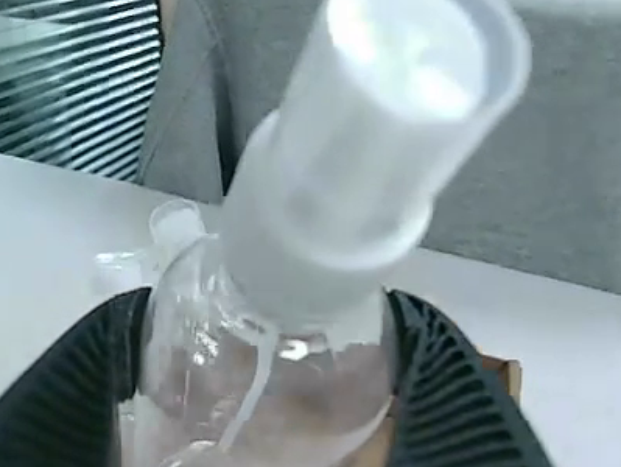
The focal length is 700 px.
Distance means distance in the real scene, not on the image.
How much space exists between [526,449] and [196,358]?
0.168 ft

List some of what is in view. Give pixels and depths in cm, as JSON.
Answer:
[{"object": "bottle", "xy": [259, 400], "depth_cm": 11.5}]

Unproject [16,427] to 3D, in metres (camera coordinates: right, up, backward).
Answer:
(-0.037, -0.025, -0.089)

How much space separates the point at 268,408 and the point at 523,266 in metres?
0.436

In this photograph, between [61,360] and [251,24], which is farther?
[251,24]

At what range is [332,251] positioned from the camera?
9.7 cm

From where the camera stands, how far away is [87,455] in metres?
0.089

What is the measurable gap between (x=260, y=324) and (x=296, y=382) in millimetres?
11

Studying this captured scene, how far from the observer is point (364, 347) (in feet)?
0.378

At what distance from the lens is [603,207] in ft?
1.610

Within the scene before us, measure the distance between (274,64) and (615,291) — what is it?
0.290 meters

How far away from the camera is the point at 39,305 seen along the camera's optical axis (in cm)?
43.3

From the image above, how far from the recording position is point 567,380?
411mm

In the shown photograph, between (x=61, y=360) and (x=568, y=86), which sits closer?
(x=61, y=360)

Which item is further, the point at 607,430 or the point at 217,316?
the point at 607,430

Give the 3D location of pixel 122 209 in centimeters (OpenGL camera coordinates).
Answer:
(-15.0, 1.9, -55.1)

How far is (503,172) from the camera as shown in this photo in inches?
19.85

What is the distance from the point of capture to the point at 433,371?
0.107m
